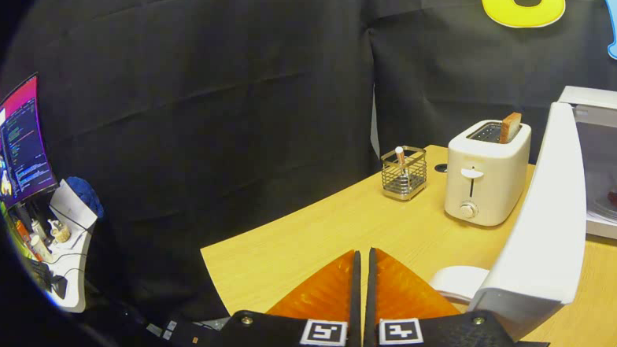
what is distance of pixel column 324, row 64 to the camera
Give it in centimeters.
About 83.3 centimeters.
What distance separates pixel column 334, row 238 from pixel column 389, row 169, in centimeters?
About 21.2 centimeters.
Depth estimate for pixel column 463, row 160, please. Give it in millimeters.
About 348 millimeters.
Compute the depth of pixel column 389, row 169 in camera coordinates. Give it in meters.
About 0.542 meters.
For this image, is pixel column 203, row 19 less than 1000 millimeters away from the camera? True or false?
True.
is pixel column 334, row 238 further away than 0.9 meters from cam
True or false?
False.
